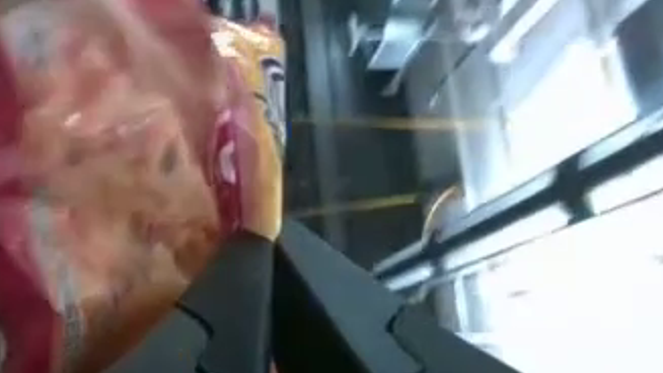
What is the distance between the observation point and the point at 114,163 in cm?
9.2

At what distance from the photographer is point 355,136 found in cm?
494.1

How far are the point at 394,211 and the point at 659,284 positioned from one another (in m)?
2.10

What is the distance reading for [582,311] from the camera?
11.724ft

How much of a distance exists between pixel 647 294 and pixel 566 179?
3.897 ft

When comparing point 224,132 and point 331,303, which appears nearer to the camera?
point 331,303

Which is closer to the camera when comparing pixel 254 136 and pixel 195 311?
pixel 195 311

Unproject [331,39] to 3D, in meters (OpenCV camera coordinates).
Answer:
(-0.014, -1.108, 4.958)

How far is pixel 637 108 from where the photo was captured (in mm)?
2242

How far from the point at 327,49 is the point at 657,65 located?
120.48 inches

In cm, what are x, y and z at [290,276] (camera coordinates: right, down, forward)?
(-0.6, 1.2, 8.7)

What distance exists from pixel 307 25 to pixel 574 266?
98.74 inches

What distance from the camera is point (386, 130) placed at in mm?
4986

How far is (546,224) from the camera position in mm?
2392

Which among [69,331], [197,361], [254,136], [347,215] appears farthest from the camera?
[347,215]

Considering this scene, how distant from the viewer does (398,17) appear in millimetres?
4617

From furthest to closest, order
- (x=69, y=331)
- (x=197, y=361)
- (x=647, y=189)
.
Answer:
(x=647, y=189) → (x=69, y=331) → (x=197, y=361)

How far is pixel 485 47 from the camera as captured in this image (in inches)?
161.28

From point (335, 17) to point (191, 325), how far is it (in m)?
5.07

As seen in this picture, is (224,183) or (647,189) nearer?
(224,183)

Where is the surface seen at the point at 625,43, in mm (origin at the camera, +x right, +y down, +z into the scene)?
(930, -467, 2274)

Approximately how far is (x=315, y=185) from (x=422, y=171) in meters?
0.80

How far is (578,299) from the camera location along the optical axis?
3599mm
